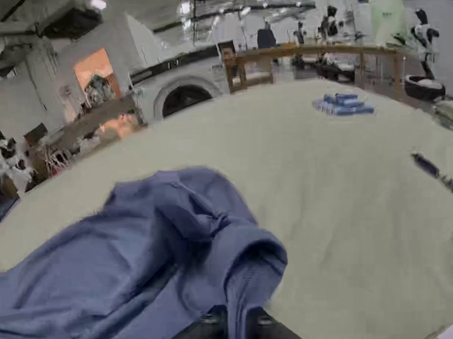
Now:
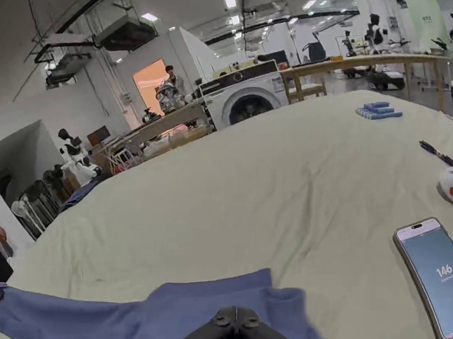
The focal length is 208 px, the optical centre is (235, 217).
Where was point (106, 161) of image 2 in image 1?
[42, 163]
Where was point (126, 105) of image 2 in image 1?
[65, 99]
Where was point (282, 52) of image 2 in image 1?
[230, 43]
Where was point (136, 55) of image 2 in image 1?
[79, 43]
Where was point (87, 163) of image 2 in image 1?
[22, 166]
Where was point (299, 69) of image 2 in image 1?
[244, 56]
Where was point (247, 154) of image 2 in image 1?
[162, 167]
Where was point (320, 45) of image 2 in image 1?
[270, 32]
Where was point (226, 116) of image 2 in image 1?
[159, 108]
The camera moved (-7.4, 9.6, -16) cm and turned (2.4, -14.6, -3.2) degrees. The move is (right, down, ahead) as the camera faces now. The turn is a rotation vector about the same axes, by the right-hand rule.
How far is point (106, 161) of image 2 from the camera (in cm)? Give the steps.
In image 1: (42, 163)
Lens distortion: too large to triangulate
Depth: about 423.6 cm
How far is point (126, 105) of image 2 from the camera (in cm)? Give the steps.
In image 1: (65, 99)
Lens distortion: too large to triangulate
Depth: about 530.7 cm
